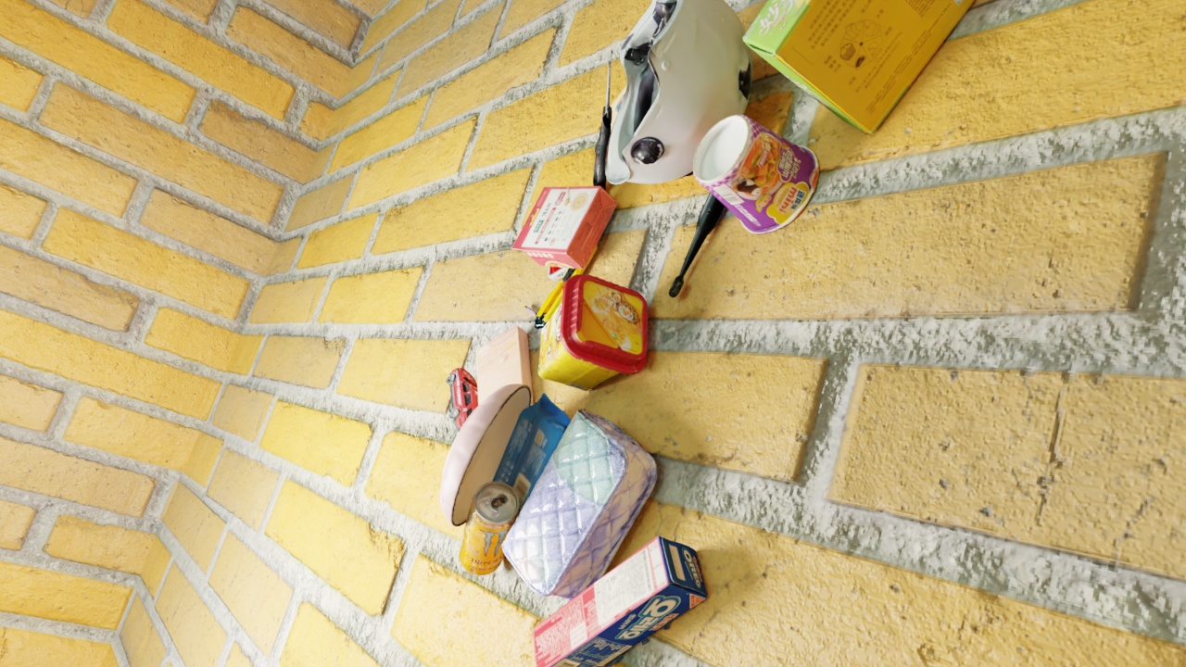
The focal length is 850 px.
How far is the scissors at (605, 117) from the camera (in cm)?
118.0
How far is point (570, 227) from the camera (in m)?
1.201
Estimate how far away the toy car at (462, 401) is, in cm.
128.5
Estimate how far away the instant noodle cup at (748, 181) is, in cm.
92.5
